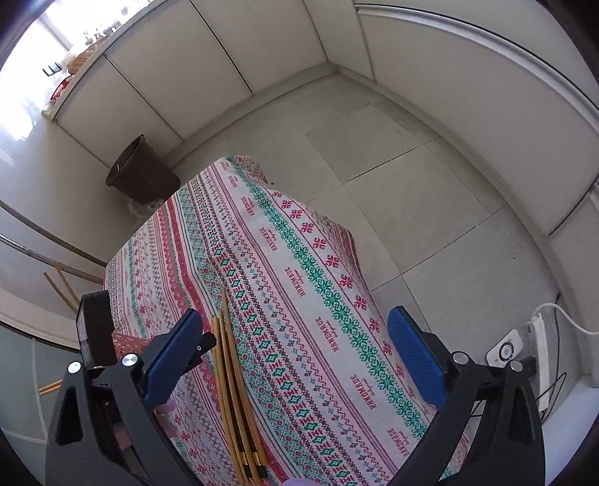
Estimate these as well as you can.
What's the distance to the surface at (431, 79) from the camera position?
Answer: From the lens, the surface at (431, 79) is about 15.4 in away.
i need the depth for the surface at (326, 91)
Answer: From the lens, the surface at (326, 91) is about 34.2 in away.
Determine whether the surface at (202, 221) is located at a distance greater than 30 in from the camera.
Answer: no
